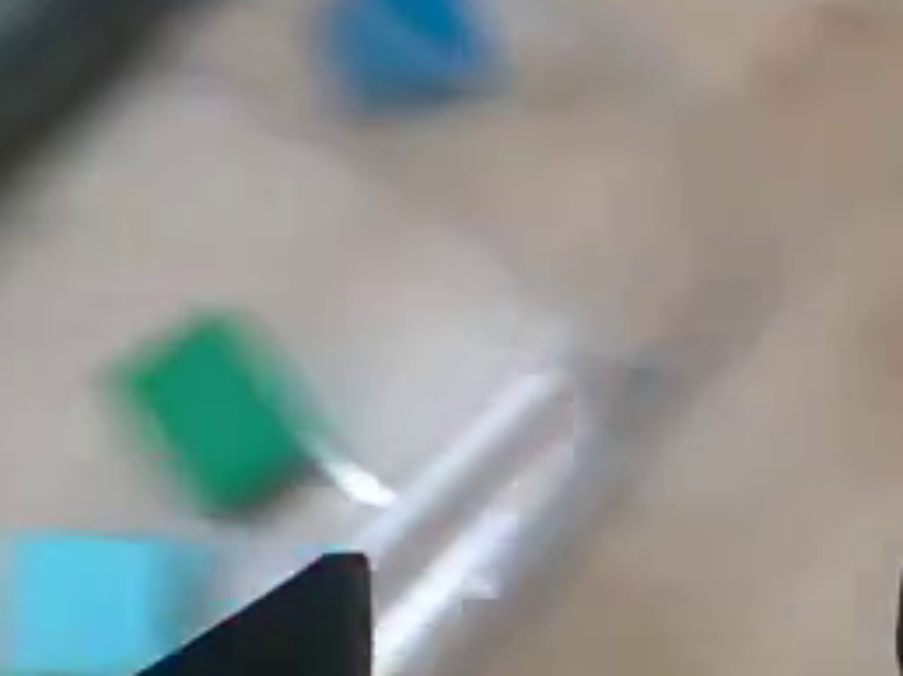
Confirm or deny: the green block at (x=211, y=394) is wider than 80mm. Nope
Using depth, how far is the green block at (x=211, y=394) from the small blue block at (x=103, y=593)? 47mm
